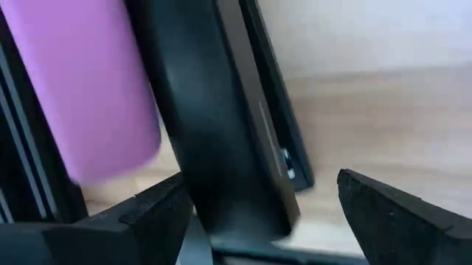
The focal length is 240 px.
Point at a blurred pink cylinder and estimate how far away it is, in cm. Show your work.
Position in the image: (88, 88)
Edges: (37, 97), (139, 55)
Size in the image = √((139 − 37)² + (97 − 55)²) = 110 px
Physical size ≈ 3.2 cm
Depth = focal length × physical size / size in the image = 240 × 3.2 / 110 = 7.0 cm
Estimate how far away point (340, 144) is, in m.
0.114
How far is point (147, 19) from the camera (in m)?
0.074
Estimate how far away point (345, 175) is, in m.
0.095
